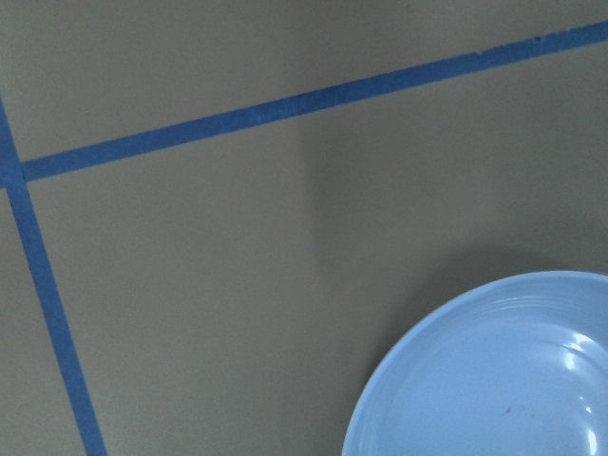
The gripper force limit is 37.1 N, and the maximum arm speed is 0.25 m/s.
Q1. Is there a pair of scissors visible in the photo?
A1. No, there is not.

Q2. Between the plate located at column 494, row 380 and the spot at pixel column 515, row 135, what's the distance in inches?
A2. 4.9 in.

Q3. I'd like the distance from the camera to the spot at pixel column 410, row 97. Give it in inches.
A3. 8.5 in.

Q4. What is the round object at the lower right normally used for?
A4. It is normally used for holding or serving food.

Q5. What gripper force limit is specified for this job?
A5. 37.1 N

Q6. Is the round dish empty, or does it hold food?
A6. The round dish appears to be empty in the visible portion.

